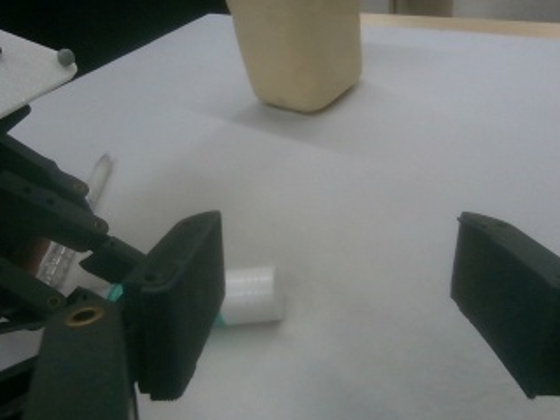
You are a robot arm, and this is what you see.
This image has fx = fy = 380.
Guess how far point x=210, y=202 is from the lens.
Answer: ~0.266 meters
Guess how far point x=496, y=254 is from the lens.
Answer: ~0.079 meters
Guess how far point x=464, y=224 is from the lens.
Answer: ~0.091 meters
